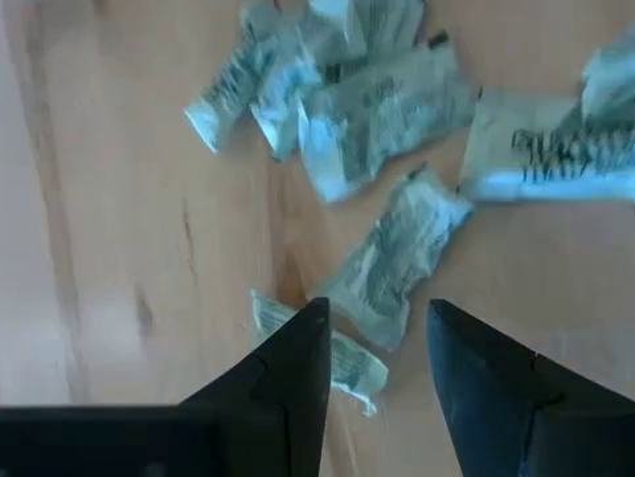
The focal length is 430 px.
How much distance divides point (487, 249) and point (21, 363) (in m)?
0.206

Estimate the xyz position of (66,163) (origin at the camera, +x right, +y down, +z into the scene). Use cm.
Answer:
(-11.1, -3.3, 19.5)

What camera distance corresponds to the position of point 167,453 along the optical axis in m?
0.036

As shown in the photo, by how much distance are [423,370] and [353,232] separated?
0.048 m

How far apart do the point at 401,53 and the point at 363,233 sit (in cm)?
5.7

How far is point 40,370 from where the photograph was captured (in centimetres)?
19.5

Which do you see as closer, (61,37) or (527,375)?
(527,375)

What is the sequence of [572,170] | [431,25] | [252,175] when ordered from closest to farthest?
[572,170] → [431,25] → [252,175]

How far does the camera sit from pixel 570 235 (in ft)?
0.373

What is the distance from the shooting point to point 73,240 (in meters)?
0.191

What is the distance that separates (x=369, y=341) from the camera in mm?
134

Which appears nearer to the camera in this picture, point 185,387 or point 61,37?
point 185,387

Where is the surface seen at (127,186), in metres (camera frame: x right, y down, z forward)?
(-0.077, -0.021, 0.180)

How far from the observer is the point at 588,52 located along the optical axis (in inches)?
4.50

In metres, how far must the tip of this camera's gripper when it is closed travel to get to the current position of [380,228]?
0.031

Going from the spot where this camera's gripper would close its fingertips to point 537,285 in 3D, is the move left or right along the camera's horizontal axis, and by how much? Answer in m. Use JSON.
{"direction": "right", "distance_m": 0.046}

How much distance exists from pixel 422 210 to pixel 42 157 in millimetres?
177

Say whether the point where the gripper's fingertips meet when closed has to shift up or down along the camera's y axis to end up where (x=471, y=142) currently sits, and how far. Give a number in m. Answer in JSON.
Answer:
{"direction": "up", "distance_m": 0.048}

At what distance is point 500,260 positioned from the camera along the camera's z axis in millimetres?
121

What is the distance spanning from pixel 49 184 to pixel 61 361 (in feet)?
0.257

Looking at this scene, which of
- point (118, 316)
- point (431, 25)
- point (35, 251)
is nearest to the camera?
point (431, 25)

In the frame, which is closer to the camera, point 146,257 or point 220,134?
point 220,134

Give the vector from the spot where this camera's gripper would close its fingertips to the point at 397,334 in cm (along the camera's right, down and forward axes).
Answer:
(0.8, 0.9, 2.1)

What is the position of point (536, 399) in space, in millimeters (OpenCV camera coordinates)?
(31, 23, 58)

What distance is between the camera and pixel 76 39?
0.646ft

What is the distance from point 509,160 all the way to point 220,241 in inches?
4.01

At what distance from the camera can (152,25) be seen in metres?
0.179
